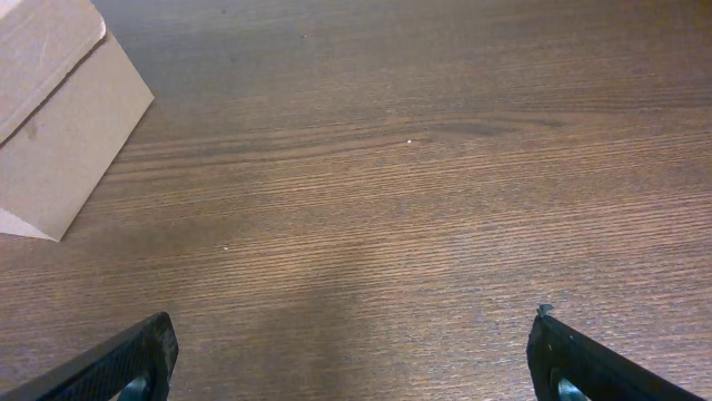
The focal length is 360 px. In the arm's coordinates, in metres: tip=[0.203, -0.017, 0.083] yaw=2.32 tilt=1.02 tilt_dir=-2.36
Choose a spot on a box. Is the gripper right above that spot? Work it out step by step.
Box: at (78, 96)
Going straight down, the gripper lands at: (363, 381)
Gap right in the image ≈ -0.180 m
Gap up in the image ≈ 0.156 m
Image right, in the arm's axes = (cos(yaw), sin(yaw)) = (cos(2.32), sin(2.32)) = (-0.681, 0.732)
Image up, in the arm's axes = (-sin(yaw), cos(yaw)) = (-0.732, -0.681)
Move = gap right · image right + gap up · image up = -0.180 · (-0.681, 0.732) + 0.156 · (-0.732, -0.681) = (0.008, -0.238) m
New position = tip + move = (0.203, -0.017) + (0.008, -0.238) = (0.211, -0.255) m
Distance to move = √(0.008² + (-0.238)²) = 0.238 m
Lined up (within 0.02 m)? 0.238 ≥ 0.02, so no
